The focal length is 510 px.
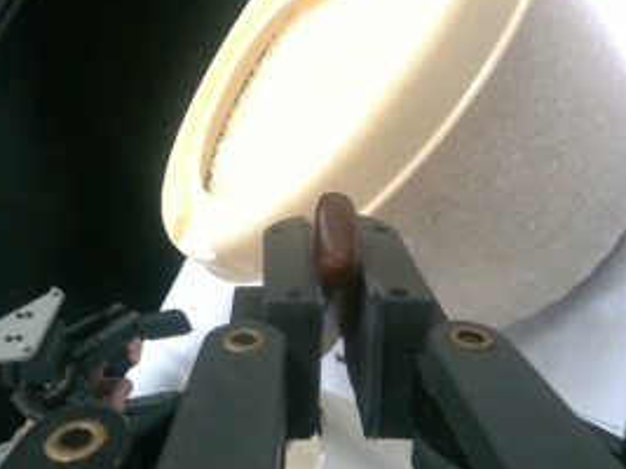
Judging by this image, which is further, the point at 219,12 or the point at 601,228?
the point at 219,12

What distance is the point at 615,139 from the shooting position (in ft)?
0.61

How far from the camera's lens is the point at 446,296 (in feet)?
0.65

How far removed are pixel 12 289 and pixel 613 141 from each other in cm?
116.3

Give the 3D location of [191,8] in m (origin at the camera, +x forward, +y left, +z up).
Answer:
(1.198, 0.294, 0.544)

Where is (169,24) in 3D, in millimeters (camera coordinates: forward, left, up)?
(1175, 339, 496)

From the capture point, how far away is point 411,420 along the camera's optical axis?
8.2 centimetres

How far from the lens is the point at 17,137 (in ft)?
3.37

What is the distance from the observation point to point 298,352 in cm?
8.0

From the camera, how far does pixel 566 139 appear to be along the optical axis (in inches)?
6.72

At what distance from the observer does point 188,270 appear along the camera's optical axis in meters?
0.58

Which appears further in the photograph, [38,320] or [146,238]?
[146,238]

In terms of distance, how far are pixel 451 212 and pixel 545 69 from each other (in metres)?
0.05

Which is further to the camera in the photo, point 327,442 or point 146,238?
point 146,238

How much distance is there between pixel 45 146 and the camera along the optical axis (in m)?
1.06

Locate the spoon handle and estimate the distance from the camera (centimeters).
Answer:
(331, 235), 9.5 centimeters

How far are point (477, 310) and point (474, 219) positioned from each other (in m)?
0.05

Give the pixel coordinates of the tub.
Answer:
(439, 148)

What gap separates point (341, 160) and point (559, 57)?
80 mm
